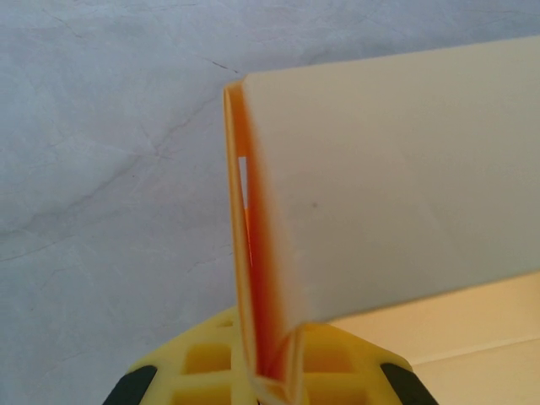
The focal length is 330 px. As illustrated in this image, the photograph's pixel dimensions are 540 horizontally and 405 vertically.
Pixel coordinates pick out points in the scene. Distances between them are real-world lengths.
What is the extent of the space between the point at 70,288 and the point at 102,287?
1.6 centimetres

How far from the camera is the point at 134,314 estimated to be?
159mm

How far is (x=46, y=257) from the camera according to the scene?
16.6 centimetres

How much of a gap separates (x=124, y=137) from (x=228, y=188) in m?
0.067

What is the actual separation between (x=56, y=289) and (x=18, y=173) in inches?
2.71

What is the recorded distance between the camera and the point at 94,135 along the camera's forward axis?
18.7 centimetres

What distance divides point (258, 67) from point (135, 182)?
0.102 m

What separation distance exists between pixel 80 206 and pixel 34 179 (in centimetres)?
3.1

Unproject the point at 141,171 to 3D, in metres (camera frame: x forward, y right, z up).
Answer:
(0.181, -0.068, 0.017)

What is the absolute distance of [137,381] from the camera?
0.057m

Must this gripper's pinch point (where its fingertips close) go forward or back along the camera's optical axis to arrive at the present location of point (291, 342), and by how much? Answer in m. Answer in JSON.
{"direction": "back", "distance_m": 0.023}

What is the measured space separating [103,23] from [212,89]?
8.7 cm

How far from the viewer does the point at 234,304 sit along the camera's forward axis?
0.162 meters

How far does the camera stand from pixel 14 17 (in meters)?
0.209

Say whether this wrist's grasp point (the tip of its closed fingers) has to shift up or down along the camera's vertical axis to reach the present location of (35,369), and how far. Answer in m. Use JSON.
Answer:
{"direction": "down", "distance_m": 0.041}

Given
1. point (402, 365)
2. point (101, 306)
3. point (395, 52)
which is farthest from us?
point (395, 52)

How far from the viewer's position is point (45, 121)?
0.618 feet

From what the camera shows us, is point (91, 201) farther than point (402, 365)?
Yes

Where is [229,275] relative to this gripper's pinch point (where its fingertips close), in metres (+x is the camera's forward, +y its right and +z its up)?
(0.074, -0.018, -0.001)

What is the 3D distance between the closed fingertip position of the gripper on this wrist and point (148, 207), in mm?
109

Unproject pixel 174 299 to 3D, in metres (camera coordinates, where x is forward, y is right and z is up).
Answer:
(0.162, -0.045, -0.047)

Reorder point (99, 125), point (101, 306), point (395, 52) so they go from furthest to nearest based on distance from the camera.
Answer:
point (395, 52) > point (99, 125) > point (101, 306)

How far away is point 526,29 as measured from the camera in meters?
0.220

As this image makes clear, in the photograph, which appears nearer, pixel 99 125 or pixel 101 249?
pixel 101 249

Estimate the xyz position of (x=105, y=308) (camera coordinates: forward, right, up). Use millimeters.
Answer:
(160, -77, -51)

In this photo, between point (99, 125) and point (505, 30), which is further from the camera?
point (505, 30)

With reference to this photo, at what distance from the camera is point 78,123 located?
7.42 inches
